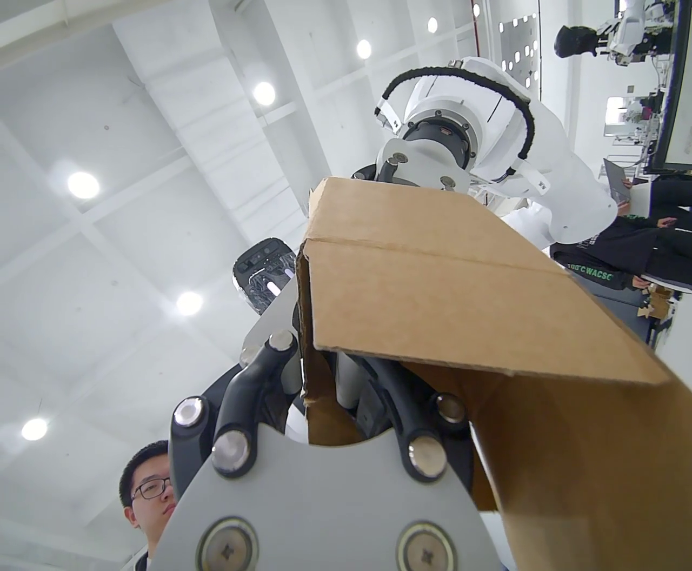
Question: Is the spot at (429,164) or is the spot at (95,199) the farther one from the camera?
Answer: spot at (95,199)

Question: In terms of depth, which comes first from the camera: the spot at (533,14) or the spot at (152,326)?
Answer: spot at (152,326)

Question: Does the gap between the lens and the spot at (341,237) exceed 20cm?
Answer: No.

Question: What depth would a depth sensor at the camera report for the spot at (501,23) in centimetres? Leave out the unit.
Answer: 472

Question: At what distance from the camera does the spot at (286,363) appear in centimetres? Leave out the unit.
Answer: 9

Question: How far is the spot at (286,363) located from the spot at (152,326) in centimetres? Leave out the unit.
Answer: 369

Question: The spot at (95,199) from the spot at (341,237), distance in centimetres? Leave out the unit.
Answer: 349

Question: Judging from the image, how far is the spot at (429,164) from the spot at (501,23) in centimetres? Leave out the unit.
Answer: 765

